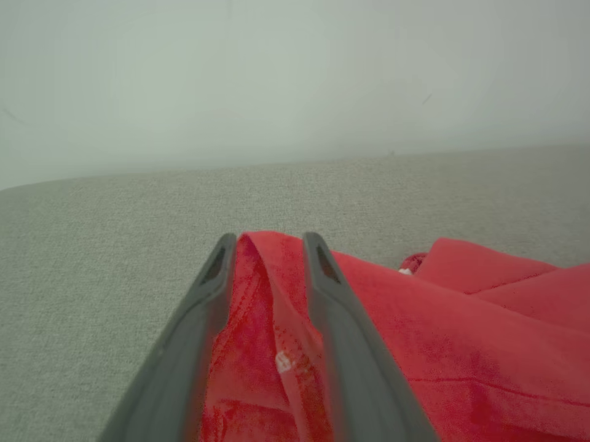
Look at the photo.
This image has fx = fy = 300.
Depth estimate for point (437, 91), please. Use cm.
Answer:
43.7 cm.
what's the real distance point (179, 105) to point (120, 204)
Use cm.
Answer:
19.1 cm.
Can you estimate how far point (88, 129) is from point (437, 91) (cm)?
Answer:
49.6 cm.
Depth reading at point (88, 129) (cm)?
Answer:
39.6 cm.
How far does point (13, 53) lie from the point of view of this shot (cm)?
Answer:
31.7 cm.
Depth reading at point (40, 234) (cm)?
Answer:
23.7 cm.
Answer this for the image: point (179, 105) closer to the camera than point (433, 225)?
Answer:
No.
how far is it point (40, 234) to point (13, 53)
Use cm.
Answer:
25.6 cm.
